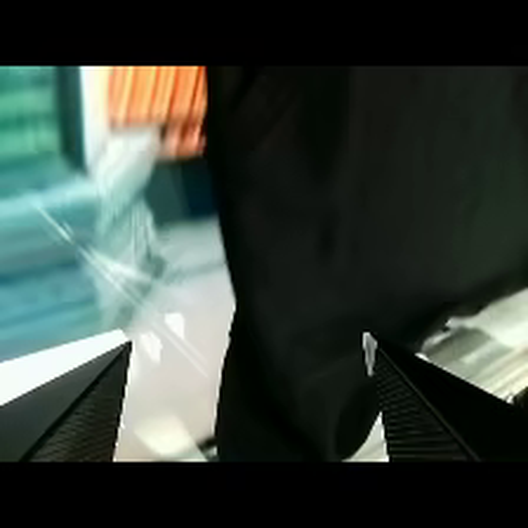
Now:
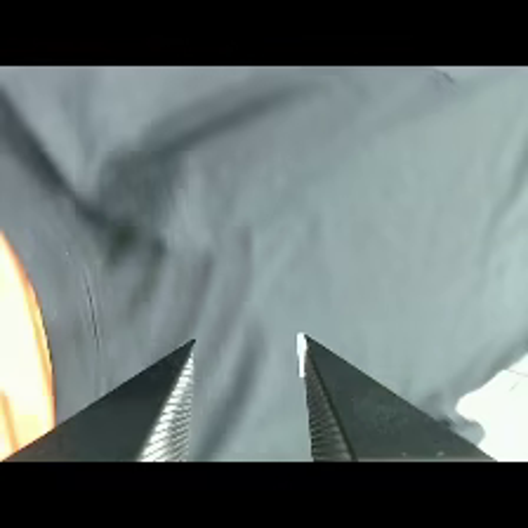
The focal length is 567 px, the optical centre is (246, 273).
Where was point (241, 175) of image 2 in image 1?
out of view
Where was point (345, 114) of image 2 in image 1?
out of view
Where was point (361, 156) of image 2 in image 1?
out of view
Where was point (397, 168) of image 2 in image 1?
out of view
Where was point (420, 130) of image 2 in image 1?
out of view
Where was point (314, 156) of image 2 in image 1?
out of view
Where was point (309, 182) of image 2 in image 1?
out of view
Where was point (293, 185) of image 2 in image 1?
out of view
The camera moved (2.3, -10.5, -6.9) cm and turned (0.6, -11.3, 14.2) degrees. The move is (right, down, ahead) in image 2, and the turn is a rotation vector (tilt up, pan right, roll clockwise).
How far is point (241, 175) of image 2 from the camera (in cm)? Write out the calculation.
Match in image 1: out of view, so can't triangulate
Depth by eye ≈ 27.0 cm
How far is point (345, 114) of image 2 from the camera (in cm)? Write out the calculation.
Match in image 1: out of view, so can't triangulate
Depth by eye ≈ 29.6 cm
